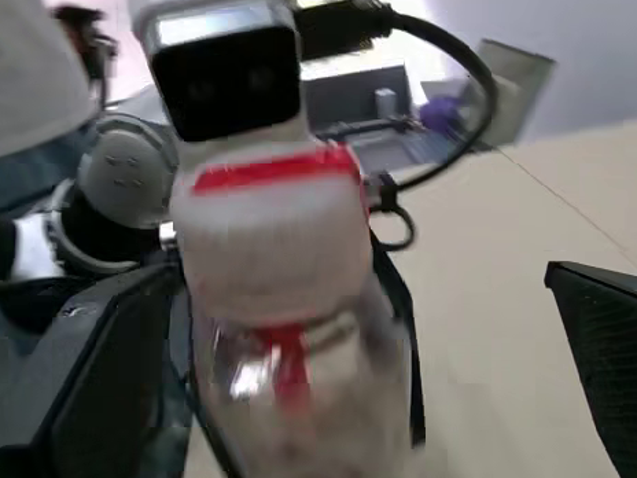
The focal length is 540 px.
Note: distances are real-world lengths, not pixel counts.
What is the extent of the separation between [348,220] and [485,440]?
0.886 ft

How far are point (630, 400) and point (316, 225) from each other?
5.7 centimetres

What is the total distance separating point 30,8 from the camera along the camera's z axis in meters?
0.824

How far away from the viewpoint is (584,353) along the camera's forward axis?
9.3 cm

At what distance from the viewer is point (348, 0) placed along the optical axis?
0.533ft

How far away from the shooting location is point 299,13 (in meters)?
0.159

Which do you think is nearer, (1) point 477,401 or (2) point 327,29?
(2) point 327,29

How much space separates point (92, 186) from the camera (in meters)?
0.287

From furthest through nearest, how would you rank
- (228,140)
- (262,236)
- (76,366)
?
(228,140) > (262,236) > (76,366)

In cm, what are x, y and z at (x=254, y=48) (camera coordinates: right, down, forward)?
(-1.7, -5.0, 14.2)

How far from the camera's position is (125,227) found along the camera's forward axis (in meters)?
0.309

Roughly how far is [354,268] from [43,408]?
6.3 centimetres

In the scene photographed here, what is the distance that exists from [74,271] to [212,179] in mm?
252

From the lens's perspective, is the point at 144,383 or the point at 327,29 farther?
the point at 327,29

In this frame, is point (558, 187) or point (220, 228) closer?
point (220, 228)

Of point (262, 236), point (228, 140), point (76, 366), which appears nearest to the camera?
point (76, 366)

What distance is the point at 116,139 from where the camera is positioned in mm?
266

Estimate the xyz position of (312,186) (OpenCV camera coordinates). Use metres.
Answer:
(-0.001, -0.010, 0.101)

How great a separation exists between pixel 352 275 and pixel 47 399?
0.062 metres

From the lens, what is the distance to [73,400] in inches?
2.41

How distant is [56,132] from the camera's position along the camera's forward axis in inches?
33.44

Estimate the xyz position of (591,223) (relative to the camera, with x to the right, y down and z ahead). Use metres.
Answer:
(0.263, -0.015, 0.525)

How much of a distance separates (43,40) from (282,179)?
2.961ft
